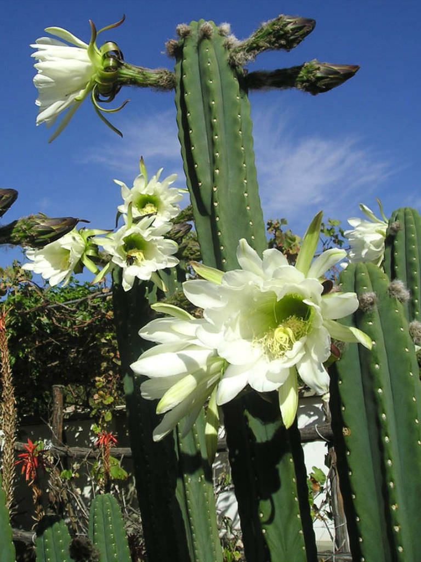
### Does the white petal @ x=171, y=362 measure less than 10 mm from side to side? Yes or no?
No.

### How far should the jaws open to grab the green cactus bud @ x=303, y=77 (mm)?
38 mm.

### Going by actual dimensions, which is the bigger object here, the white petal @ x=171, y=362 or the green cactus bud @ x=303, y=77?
The green cactus bud.

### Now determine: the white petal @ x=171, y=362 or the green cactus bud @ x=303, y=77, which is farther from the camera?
The green cactus bud.

